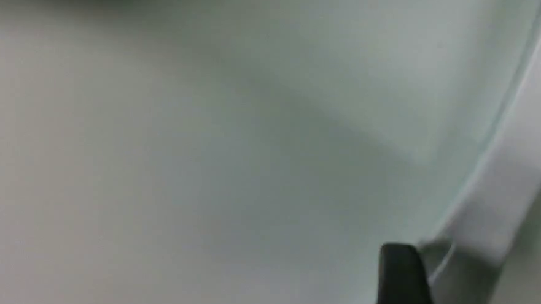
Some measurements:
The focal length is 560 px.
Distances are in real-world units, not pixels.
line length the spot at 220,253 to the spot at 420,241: 5.0cm.
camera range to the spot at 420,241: 13.7cm.
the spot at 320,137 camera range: 12.7cm.
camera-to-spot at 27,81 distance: 12.0cm.
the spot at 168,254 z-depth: 13.7cm.
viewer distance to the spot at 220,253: 13.8cm.
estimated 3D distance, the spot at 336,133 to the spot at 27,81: 6.6cm.
